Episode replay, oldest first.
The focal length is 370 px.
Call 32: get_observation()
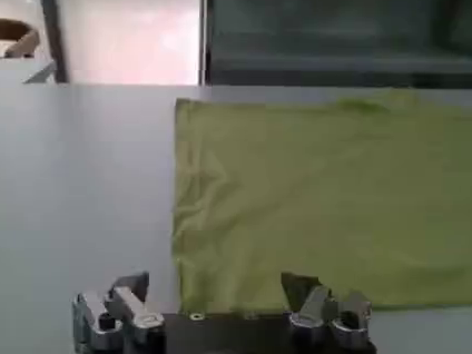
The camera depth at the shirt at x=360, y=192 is 38.0 centimetres.
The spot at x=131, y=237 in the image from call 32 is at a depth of 29.3 centimetres.
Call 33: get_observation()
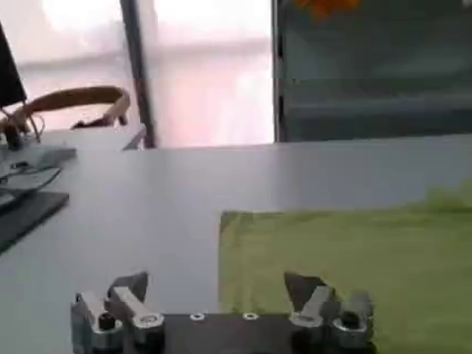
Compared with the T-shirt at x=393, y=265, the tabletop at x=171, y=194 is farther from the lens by 18.7 centimetres.
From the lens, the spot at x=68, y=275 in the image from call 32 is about 25.0 centimetres away.
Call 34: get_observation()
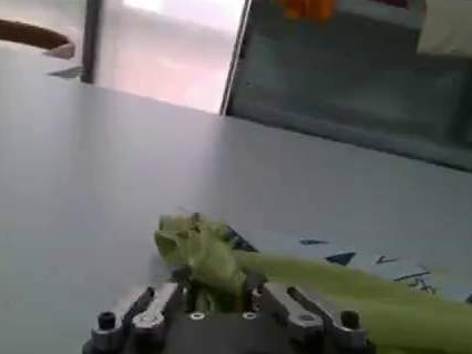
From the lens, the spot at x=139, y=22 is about 165.7 centimetres away.
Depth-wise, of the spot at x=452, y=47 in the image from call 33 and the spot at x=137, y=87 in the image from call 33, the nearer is the spot at x=452, y=47 in the image from call 33.
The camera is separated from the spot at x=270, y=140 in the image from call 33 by 190.9 centimetres.
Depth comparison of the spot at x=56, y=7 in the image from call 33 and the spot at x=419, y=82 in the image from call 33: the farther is the spot at x=56, y=7 in the image from call 33.
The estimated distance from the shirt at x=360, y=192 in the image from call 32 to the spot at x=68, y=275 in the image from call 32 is 28.1 centimetres.
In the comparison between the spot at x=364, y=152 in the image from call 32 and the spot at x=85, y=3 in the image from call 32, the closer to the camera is the spot at x=364, y=152 in the image from call 32.
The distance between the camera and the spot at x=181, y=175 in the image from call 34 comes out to 36.7 centimetres.
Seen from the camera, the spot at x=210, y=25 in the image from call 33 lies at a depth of 172.5 centimetres.
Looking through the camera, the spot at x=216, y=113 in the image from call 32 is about 54.8 centimetres away.
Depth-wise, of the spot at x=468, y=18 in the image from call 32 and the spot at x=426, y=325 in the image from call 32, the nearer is the spot at x=426, y=325 in the image from call 32.
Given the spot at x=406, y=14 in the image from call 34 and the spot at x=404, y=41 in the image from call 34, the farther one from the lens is the spot at x=404, y=41 in the image from call 34.
